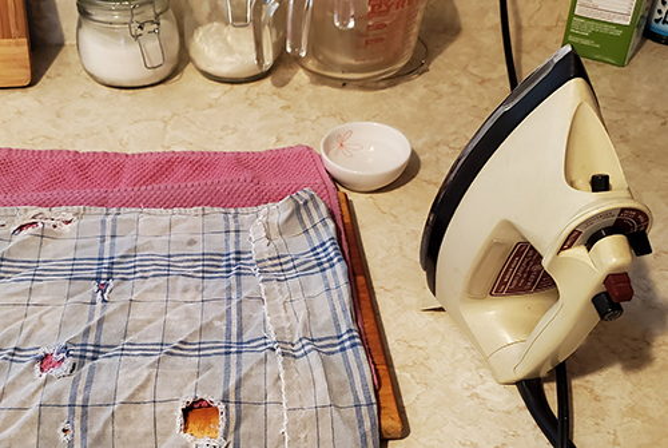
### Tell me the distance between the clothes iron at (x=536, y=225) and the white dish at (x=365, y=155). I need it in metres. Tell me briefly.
Roughly 0.333 m.

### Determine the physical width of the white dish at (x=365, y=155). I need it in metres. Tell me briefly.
That'd be about 0.088 m.

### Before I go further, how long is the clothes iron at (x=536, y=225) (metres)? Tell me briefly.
Best guess, 0.246 m.

